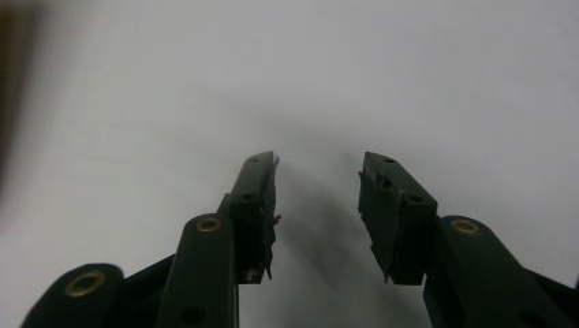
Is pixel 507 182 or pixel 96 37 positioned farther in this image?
pixel 96 37

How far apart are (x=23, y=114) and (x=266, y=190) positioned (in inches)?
6.58

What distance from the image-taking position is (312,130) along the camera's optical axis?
0.500 ft

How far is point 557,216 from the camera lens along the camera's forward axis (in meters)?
0.13

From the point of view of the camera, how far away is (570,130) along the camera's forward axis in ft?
0.47

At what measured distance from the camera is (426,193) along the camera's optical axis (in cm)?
7.6

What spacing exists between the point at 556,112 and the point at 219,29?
185 millimetres

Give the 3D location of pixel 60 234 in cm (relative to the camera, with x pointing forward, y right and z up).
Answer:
(14.3, -11.1, -3.4)

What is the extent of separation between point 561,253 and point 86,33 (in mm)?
277

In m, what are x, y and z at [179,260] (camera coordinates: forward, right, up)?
(0.062, -0.023, -0.020)

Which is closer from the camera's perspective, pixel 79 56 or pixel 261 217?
pixel 261 217

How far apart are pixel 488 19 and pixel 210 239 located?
194mm

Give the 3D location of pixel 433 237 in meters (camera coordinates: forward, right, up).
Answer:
(0.069, 0.034, -0.017)

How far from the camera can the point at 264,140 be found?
153 millimetres

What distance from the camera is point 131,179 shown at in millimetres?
150

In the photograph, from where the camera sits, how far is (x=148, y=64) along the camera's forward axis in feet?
0.56

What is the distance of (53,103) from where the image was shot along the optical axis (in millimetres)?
167

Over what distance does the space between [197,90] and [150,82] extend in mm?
29

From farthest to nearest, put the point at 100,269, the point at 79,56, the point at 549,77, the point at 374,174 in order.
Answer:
the point at 79,56 → the point at 549,77 → the point at 374,174 → the point at 100,269

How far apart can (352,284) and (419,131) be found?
81mm

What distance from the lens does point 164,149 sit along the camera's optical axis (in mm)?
154

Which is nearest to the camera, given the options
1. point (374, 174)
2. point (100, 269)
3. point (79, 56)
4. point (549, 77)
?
point (100, 269)
